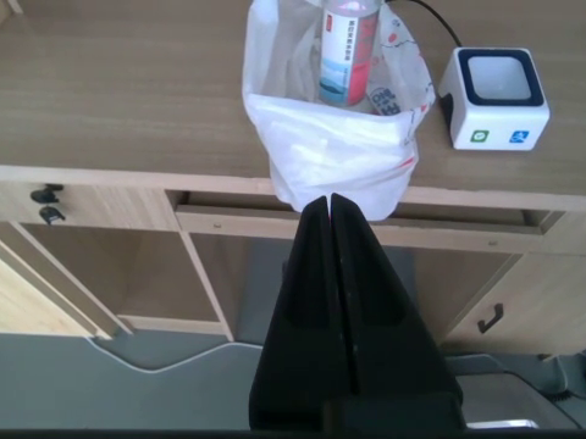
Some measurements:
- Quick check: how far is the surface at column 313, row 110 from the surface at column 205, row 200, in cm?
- Around 25.2 cm.
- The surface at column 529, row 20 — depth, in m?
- Looks like 0.668 m.
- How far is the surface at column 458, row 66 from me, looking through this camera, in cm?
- That's 48.0 cm.
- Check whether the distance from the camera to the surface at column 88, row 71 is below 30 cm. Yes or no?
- no
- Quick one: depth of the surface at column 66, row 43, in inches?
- 24.2 in, roughly.
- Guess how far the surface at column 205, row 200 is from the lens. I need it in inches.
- Looks like 22.4 in.
